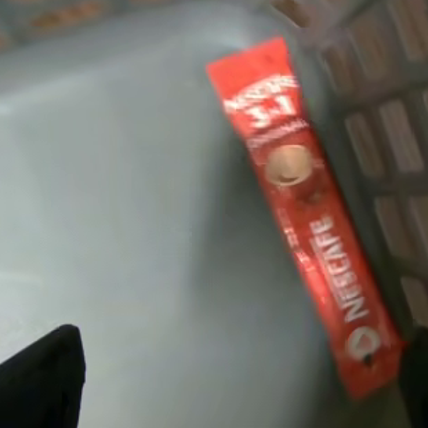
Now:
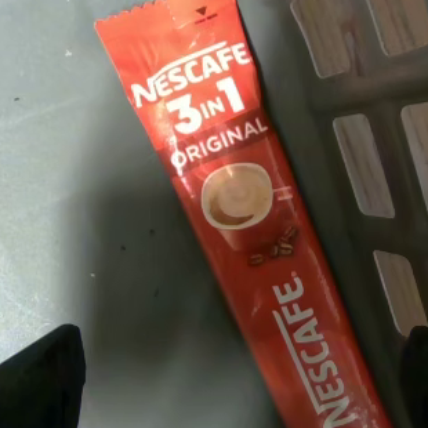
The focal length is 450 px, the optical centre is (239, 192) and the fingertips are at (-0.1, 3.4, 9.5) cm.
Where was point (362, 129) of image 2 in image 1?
[361, 123]
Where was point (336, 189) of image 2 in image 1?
[349, 160]
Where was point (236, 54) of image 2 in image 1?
[286, 81]
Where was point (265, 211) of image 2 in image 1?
[306, 174]
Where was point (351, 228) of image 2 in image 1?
[360, 184]
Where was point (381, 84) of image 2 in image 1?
[369, 97]
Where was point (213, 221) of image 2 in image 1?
[273, 180]
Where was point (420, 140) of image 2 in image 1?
[392, 127]
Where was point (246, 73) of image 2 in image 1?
[293, 92]
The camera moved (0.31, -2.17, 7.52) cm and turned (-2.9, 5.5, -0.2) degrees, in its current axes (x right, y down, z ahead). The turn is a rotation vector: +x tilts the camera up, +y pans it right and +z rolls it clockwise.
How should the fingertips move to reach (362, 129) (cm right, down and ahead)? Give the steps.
Match in image 1: (361, 123)
Lens distortion: small
Corrected for the turn = (361, 123) rotated by (2.9, -5.5, 0.2) degrees = (317, 102)
Parallax in x = 317 − 362 = -45 px
Pixels from centre = 317 − 239 = 78 px
Depth = (focal length × move right − pixels from centre × move ahead) / parallax = (450 × 0.31 − 78 × 7.52) / (-45) = (139.5 − 586.56) / (-45) = -447.06 / (-45) = 9.9 cm
Right of the camera = (x − centre x) × depth / focal length = (362 − 239) × 9.9 / 450 = 2.7 cm
Down from the camera = (y − centre y) × depth / focal length = (129 − 192) × 9.9 / 450 = -1.4 cm
From the fingertips = (right, down, depth) − fingertips = (2.7, -1.4, 9.9) − (-0.1, 3.4, 9.5) = (2.8, -4.8, 0.4) cm
Between the fingers? no
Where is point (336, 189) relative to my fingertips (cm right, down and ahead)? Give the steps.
Match in image 1: (349, 160)
Lens distortion: small
Corrected for the turn = (349, 160) rotated by (2.9, -5.5, 0.2) degrees = (305, 138)
Parallax in y = 138 − 189 = -51 px
Pixels from centre = 138 − 192 = -54 px
Depth = (focal length × move down − pixels from centre × move ahead) / parallax = (450 × (-2.17) − (-54) × 7.52) / (-51) = (-976.5 − (-406.08)) / (-51) = -570.42 / (-51) = 11.2 cm
Right of the camera = (x − centre x) × depth / focal length = (336 − 239) × 11.2 / 450 = 2.4 cm
Down from the camera = (y − centre y) × depth / focal length = (189 − 192) × 11.2 / 450 = -0.1 cm
From the fingertips = (right, down, depth) − fingertips = (2.4, -0.1, 11.2) − (-0.1, 3.4, 9.5) = (2.5, -3.5, 1.7) cm
Between the fingers? no
